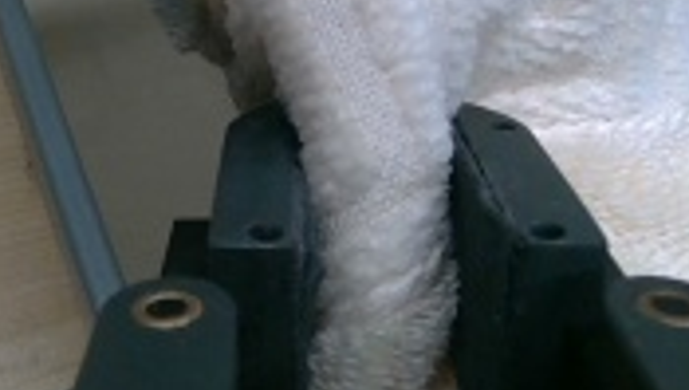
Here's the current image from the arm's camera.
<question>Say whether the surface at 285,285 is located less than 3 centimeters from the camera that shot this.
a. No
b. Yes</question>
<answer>a. No</answer>
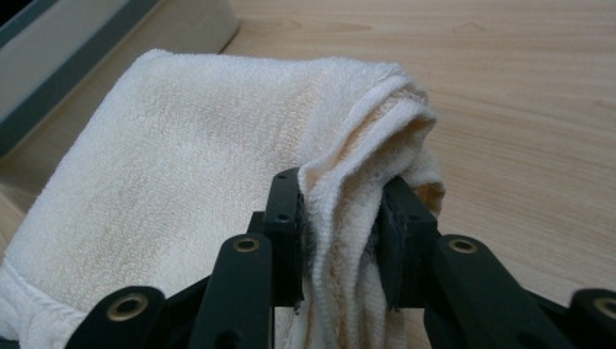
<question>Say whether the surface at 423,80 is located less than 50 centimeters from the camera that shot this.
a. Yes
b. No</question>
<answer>a. Yes</answer>
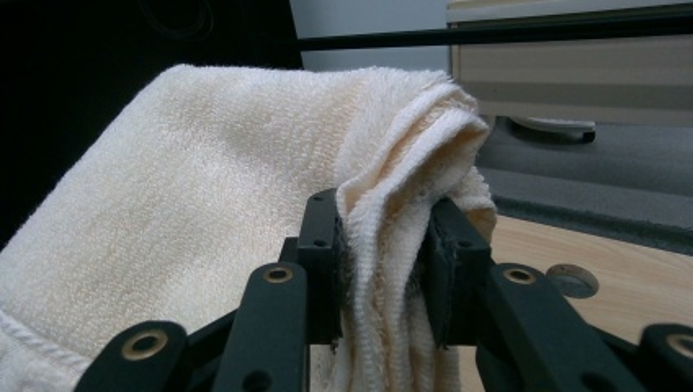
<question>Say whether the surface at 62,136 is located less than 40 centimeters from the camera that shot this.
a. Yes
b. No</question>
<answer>b. No</answer>
